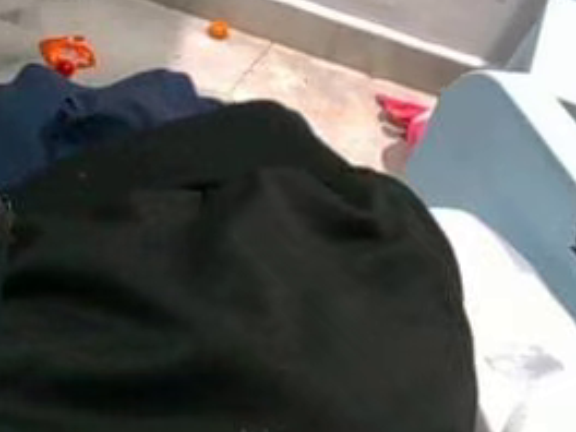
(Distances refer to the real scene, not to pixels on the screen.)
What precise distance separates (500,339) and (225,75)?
109.0cm

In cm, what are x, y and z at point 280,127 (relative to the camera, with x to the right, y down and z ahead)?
(-0.4, -3.7, 37.0)

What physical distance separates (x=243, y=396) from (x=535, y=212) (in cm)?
22.0

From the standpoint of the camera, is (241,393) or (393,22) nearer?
(241,393)

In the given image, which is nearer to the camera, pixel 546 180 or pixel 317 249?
pixel 317 249

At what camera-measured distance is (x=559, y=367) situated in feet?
1.160

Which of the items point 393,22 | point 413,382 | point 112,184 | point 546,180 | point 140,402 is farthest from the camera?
point 393,22

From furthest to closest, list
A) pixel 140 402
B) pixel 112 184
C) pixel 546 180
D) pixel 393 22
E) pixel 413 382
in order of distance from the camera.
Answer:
pixel 393 22, pixel 546 180, pixel 112 184, pixel 413 382, pixel 140 402

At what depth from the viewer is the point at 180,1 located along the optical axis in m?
1.454

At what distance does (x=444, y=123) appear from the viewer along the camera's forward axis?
0.464 metres

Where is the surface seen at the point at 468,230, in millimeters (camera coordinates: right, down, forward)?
(81, 6, 407)

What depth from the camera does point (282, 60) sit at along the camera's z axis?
4.757ft

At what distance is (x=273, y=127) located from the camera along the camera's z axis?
36.8cm

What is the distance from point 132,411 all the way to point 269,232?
0.097 m

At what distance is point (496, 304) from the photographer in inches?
14.62

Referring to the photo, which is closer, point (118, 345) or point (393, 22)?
point (118, 345)

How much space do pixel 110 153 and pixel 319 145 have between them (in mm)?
87

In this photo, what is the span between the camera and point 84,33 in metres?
1.385

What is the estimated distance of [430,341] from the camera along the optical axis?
11.47 inches

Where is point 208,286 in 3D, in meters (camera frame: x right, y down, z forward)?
(-0.023, 0.020, 0.256)

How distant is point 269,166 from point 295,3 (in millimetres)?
1122

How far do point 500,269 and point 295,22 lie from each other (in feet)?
3.612

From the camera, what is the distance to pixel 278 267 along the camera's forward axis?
279mm
